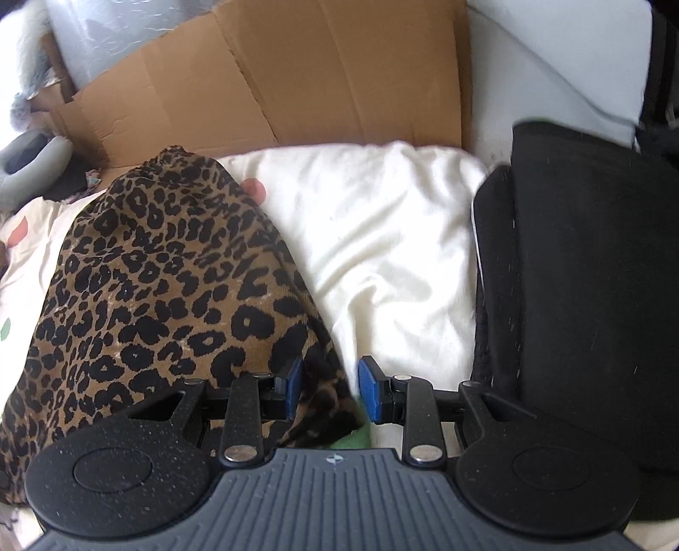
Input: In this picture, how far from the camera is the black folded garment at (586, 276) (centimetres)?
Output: 13.9 cm
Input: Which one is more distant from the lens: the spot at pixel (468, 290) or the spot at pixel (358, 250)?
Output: the spot at pixel (358, 250)
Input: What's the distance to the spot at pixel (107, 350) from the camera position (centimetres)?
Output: 16.0 cm
